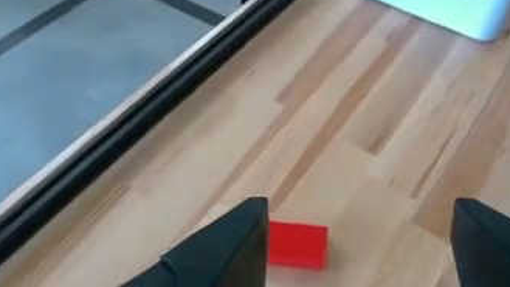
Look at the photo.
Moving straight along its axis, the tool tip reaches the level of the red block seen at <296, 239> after 22.9 centimeters.
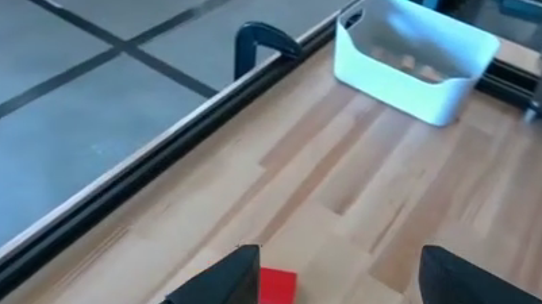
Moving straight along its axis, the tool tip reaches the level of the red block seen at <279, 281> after 23.9 centimeters.
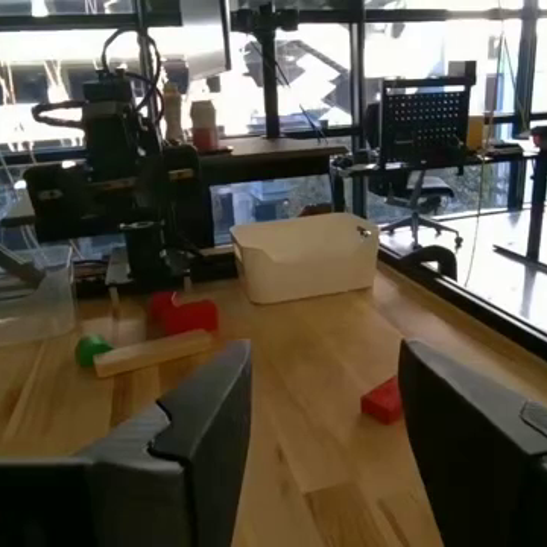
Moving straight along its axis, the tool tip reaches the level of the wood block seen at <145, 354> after 36.0 centimeters.
